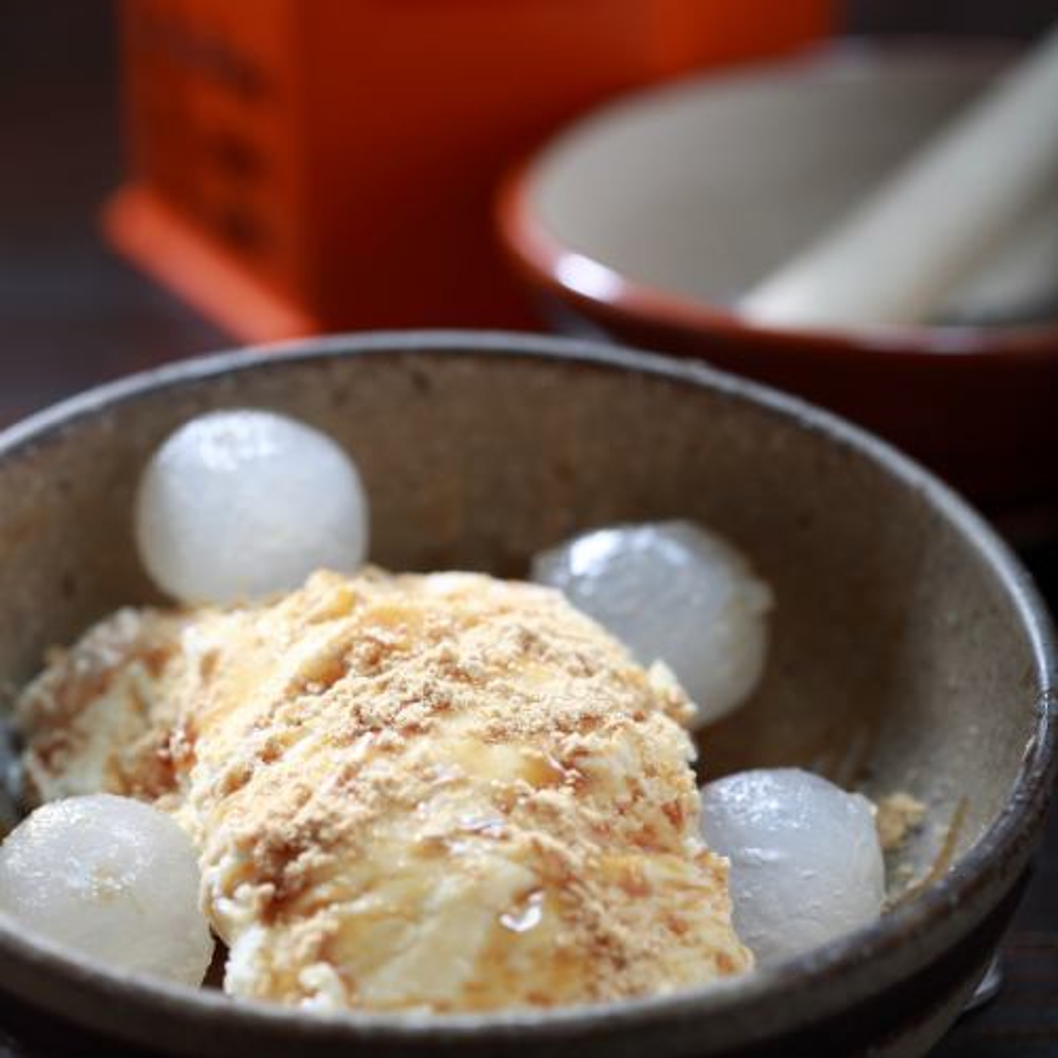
Looking at this picture, how long is the scoop of ice cream located at 434,796, in inches? Roughly is fine.
Around 3 inches.
Camera-to-scoop of ice cream located at 434,796 range, in inches? Roughly is fine.
Around 11 inches.
